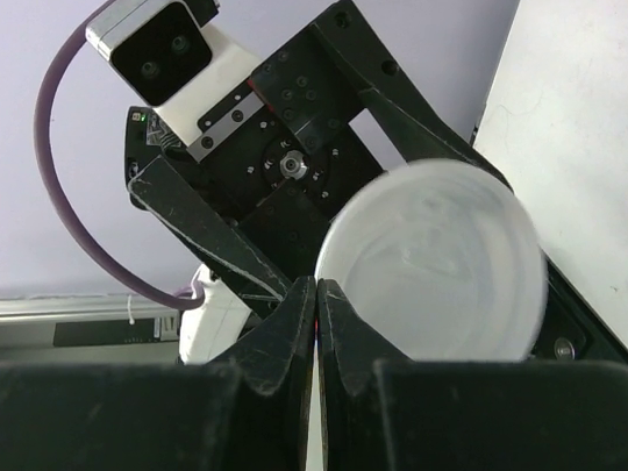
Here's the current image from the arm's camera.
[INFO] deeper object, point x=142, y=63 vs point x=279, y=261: point x=279, y=261
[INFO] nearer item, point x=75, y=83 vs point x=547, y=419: point x=547, y=419
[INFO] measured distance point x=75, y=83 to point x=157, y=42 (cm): 48
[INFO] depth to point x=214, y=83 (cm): 23
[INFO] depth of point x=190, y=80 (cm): 23
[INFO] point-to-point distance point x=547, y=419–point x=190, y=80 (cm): 23
